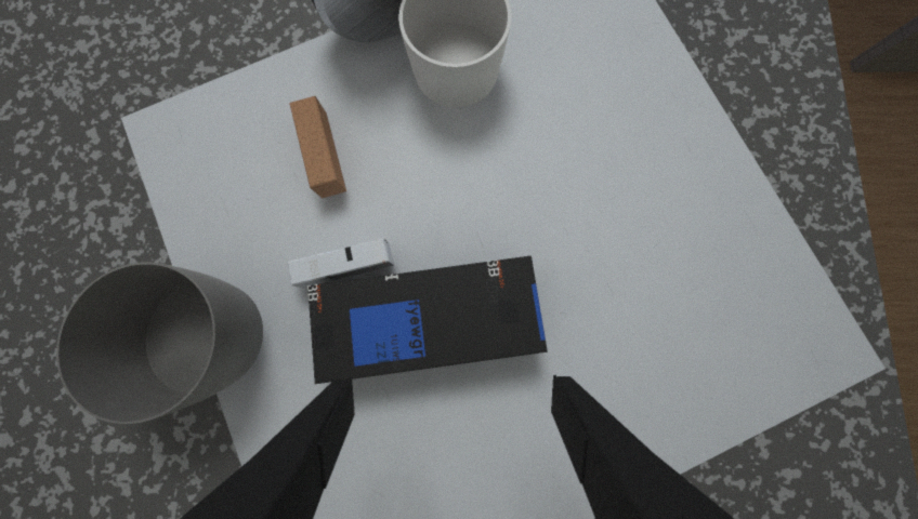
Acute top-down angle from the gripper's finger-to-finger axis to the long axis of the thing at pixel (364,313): 7°
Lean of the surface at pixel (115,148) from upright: 90°
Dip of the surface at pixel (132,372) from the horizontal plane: 83°
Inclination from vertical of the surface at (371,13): 0°
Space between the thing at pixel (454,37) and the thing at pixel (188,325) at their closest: 16.9 cm
